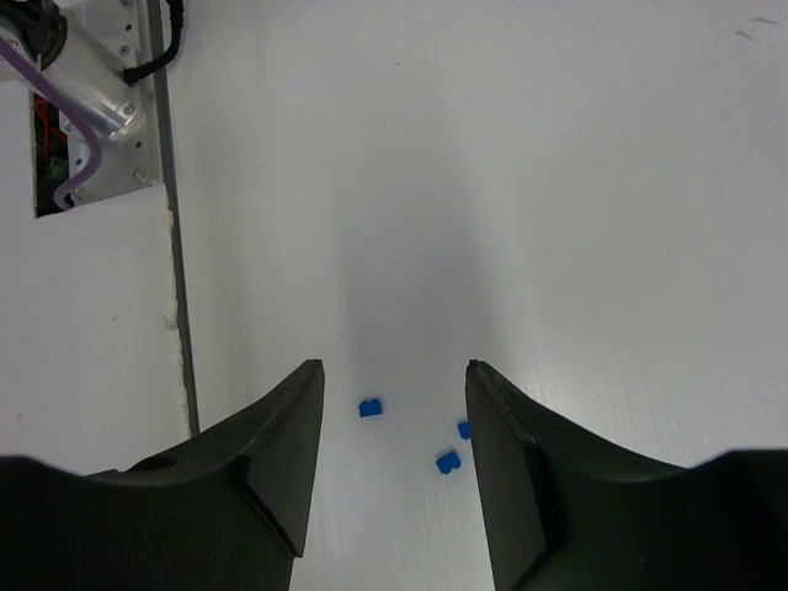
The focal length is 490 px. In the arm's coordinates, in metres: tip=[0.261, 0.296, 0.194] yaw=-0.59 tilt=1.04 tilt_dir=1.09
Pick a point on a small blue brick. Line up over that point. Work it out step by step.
Small blue brick: pixel (447, 462)
Where the gripper would land: (448, 380)
Error right in the picture ≈ -0.001 m
Error up in the picture ≈ -0.057 m
Picture right, in the arm's axes = (cos(yaw), sin(yaw)) = (cos(-0.59), sin(-0.59)) = (0.831, -0.556)
Picture up, in the arm's axes = (-sin(yaw), cos(yaw)) = (0.556, 0.831)
Move = error right · picture right + error up · picture up = -0.001 · (0.831, -0.556) + (-0.057) · (0.556, 0.831) = (-0.033, -0.047) m
Goal = tip + move = (0.261, 0.296) + (-0.033, -0.047) = (0.228, 0.249) m
Length of the move = √((-0.033)² + (-0.047)²) = 0.057 m
Already lined up (within 0.02 m)? 0.057 ≥ 0.02, so no
